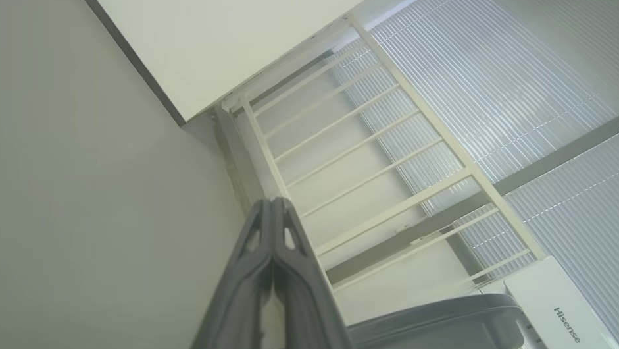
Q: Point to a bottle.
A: I don't see the bottle anywhere in the frame.
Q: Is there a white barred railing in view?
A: yep
